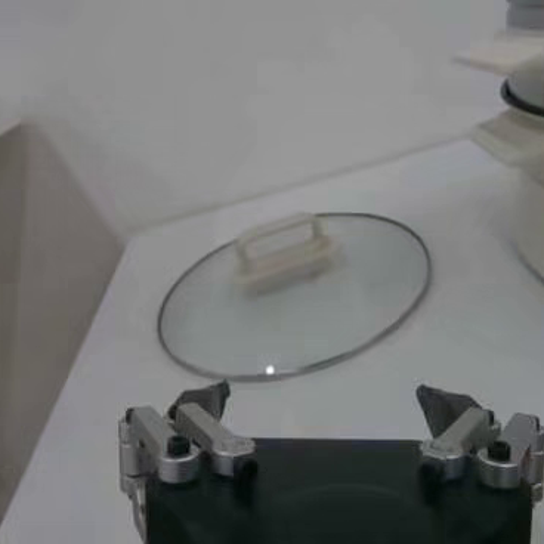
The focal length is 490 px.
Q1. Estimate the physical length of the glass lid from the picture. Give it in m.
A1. roughly 0.274 m

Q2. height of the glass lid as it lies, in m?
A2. roughly 0.050 m

